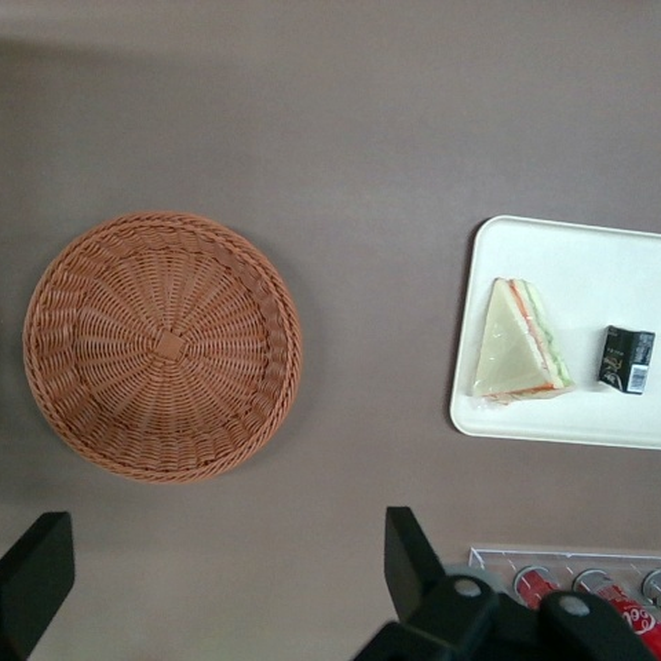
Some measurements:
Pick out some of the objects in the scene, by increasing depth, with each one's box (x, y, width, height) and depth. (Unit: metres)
- triangular sandwich: [474, 278, 99, 124]; 0.570 m
- small black box: [598, 325, 57, 69]; 0.609 m
- round wicker basket: [23, 212, 279, 270]; 0.609 m

